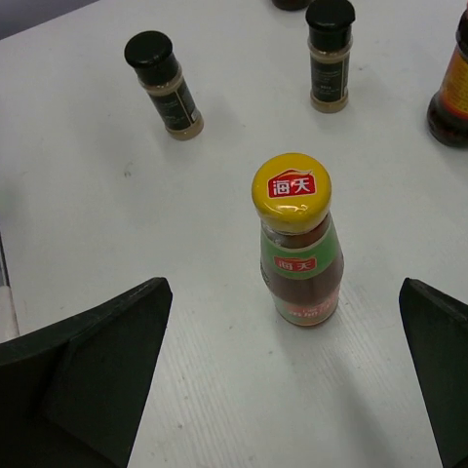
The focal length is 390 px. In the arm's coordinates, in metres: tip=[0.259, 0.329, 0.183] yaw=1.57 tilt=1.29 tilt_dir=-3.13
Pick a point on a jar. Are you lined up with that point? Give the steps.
Jar: pixel (301, 260)
Spot straight below the gripper: (300, 349)
Offset right in the picture ~ 0.007 m
Offset up in the picture ~ 0.021 m
Picture right, in the arm's axes = (cos(yaw), sin(yaw)) = (cos(1.57), sin(1.57)) = (0.001, 1.000)
Picture up, in the arm's axes = (-sin(yaw), cos(yaw)) = (-1.000, 0.001)
Move = offset right * picture right + offset up * picture up = 0.007 * (0.001, 1.000) + 0.021 * (-1.000, 0.001) = (-0.021, 0.007) m
Goal = tip + move = (0.259, 0.329) + (-0.021, 0.007) = (0.238, 0.336) m
Length of the move = sqrt((-0.021)**2 + 0.007**2) = 0.022 m
Lined up (within 0.02 m)? 0.022 >= 0.02, so no
